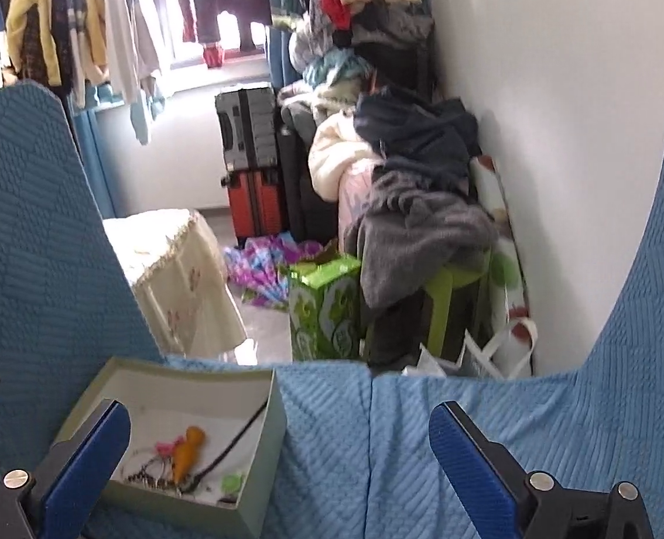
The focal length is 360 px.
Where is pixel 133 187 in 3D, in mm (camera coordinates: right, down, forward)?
(-1376, -612, 2225)

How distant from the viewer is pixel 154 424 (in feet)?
1.439

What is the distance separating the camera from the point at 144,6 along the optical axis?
3.514 feet

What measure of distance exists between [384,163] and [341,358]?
23.19 inches

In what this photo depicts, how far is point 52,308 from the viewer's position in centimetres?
33.7

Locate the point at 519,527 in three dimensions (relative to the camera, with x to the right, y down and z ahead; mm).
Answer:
(45, 55, 57)

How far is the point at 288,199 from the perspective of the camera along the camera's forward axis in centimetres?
160.1

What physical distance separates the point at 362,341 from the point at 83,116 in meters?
2.196

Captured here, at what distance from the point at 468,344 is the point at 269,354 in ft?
2.241

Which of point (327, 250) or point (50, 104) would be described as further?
point (327, 250)

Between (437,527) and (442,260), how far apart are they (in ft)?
1.727

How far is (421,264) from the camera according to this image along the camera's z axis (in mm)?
748

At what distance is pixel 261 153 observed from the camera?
1.565m

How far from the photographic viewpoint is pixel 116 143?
2.049m

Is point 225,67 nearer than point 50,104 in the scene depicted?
No

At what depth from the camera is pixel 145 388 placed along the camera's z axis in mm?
438

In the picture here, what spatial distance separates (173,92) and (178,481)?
219.0 cm

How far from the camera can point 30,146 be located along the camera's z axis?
0.307 m

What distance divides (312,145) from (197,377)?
4.067ft

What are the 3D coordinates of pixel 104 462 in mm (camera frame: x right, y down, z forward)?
(-62, 54, 75)

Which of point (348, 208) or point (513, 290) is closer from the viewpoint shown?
point (513, 290)

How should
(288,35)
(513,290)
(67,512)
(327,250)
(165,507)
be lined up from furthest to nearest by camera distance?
1. (288,35)
2. (327,250)
3. (513,290)
4. (165,507)
5. (67,512)

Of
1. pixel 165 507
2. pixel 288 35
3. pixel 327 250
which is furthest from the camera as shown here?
pixel 288 35
